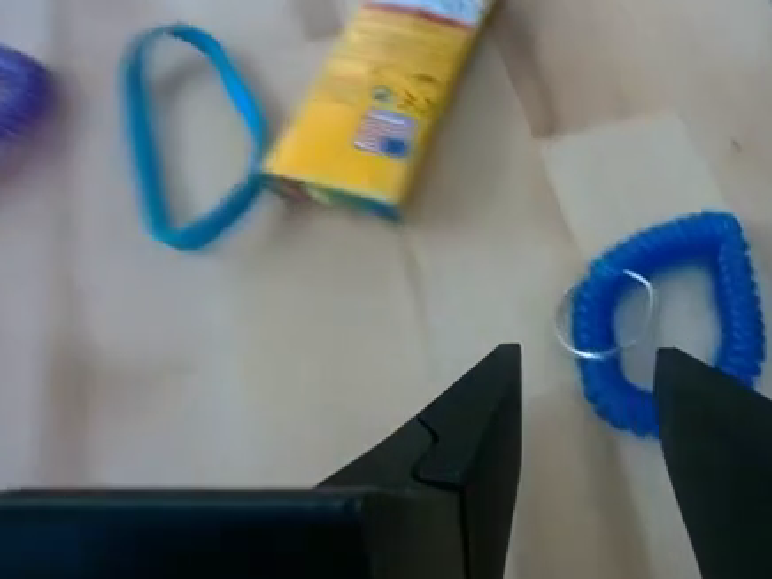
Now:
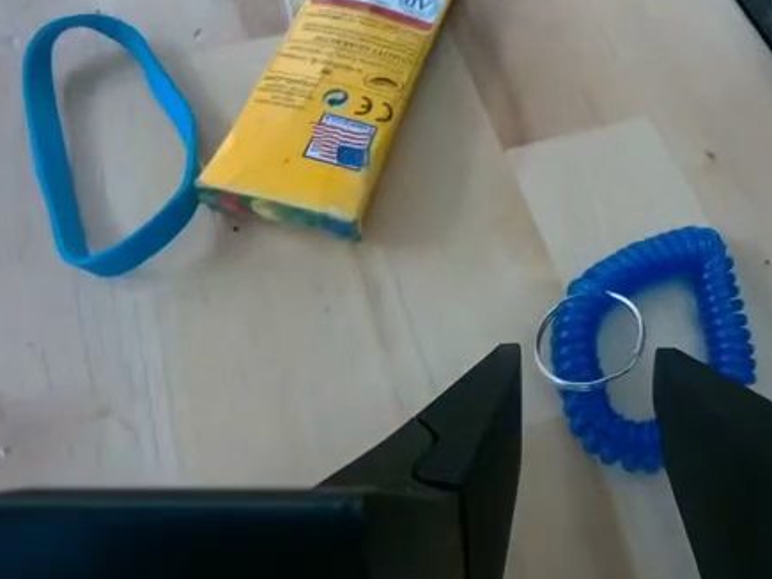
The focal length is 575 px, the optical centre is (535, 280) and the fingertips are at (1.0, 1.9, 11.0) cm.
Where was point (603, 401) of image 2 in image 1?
[616, 371]
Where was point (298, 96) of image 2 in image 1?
[349, 93]
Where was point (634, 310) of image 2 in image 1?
[650, 289]
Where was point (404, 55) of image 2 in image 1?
[445, 54]
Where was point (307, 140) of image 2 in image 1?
[356, 132]
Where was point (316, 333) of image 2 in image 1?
[361, 303]
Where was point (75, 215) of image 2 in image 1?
[159, 197]
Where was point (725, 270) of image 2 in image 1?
[741, 252]
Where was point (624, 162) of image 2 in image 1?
[649, 150]
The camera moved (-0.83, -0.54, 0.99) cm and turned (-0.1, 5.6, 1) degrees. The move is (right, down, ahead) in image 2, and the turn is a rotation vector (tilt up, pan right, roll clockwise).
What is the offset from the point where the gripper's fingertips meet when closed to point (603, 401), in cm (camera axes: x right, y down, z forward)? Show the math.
Same point in image 1: (616, 371)
Lens distortion: small
Corrected for the turn = (616, 371) rotated by (0.1, -5.6, -1) degrees = (561, 368)
Shift in x = 561 - 603 = -42 px
Pixels from centre = 561 - 535 = 26 px
Depth = (focal length · move right - pixels from centre · move ahead) / shift = (575 · (-0.83) - 26 · 0.99) / (-42) = (-477.25 - 25.74) / (-42) = -502.99 / (-42) = 12.0 cm
Right of the camera = (x - centre x) · depth / focal length = (603 - 535) · 12.0 / 575 = 1.4 cm
Down from the camera = (y - centre y) · depth / focal length = (401 - 280) · 12.0 / 575 = 2.5 cm
From the fingertips = (right, down, depth) - fingertips = (1.4, 2.5, 12.0) - (1.0, 1.9, 11.0) = (0.4, 0.6, 1.0) cm
If I closed now, would that point be between the fingertips? maybe
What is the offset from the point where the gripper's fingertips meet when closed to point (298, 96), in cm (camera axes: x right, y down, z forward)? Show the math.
Same point in image 1: (349, 93)
Lens distortion: small
Corrected for the turn = (349, 93) rotated by (0.1, -5.6, -1) degrees = (281, 89)
Shift in x = 281 - 298 = -17 px
Pixels from centre = 281 - 535 = -254 px
Depth = (focal length · move right - pixels from centre · move ahead) / shift = (575 · (-0.83) - (-254) · 0.99) / (-17) = (-477.25 - (-251.46)) / (-17) = -225.79 / (-17) = 13.3 cm
Right of the camera = (x - centre x) · depth / focal length = (298 - 535) · 13.3 / 575 = -5.5 cm
Down from the camera = (y - centre y) · depth / focal length = (96 - 280) · 13.3 / 575 = -4.3 cm
From the fingertips = (right, down, depth) - fingertips = (-5.5, -4.3, 13.3) - (1.0, 1.9, 11.0) = (-6.5, -6.2, 2.3) cm
If I closed now, would that point be between the fingertips? no
